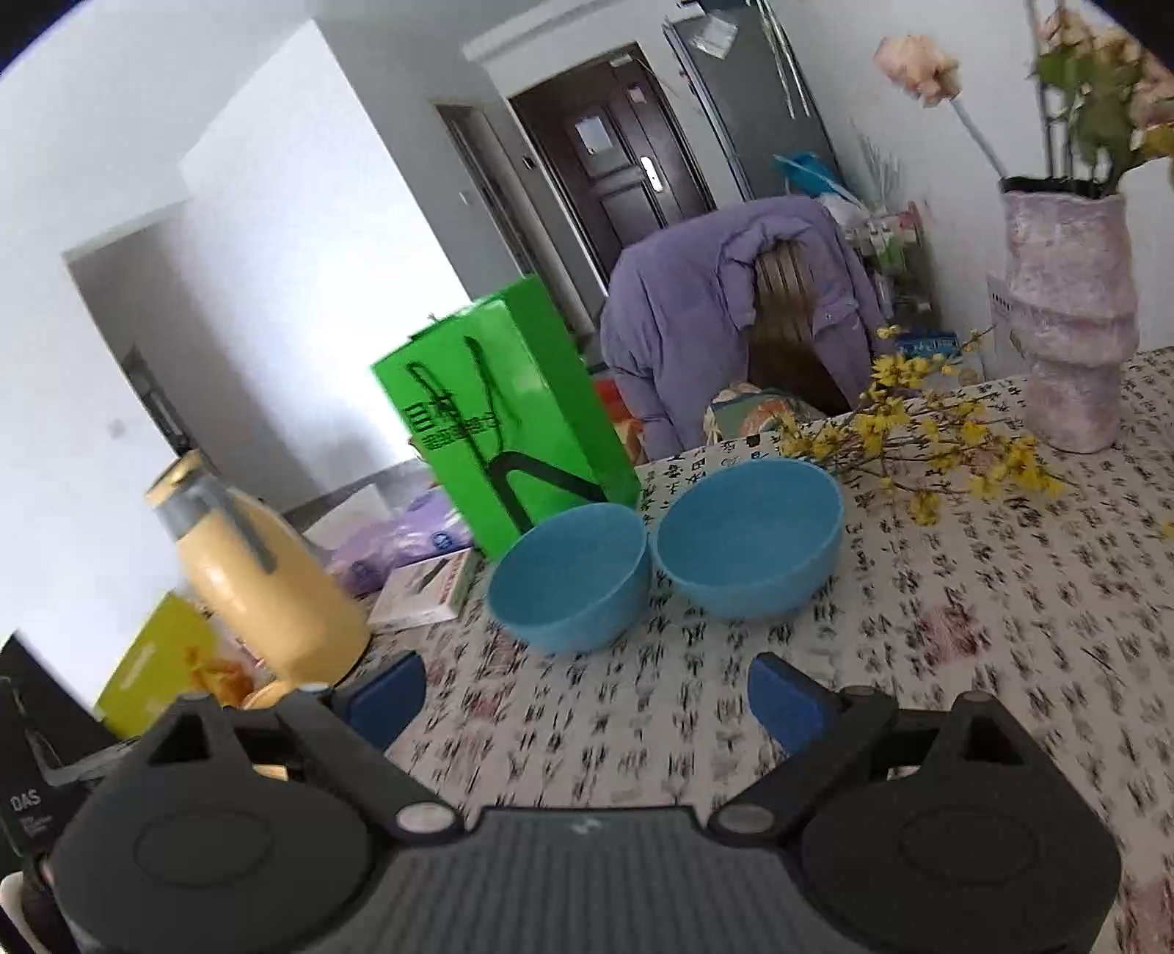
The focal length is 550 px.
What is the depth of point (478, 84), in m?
3.160
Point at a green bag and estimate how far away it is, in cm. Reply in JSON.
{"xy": [491, 389], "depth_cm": 48.1}
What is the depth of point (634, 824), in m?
0.055
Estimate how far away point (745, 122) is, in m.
2.105
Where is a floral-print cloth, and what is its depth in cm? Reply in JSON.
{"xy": [1041, 604], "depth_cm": 28.2}
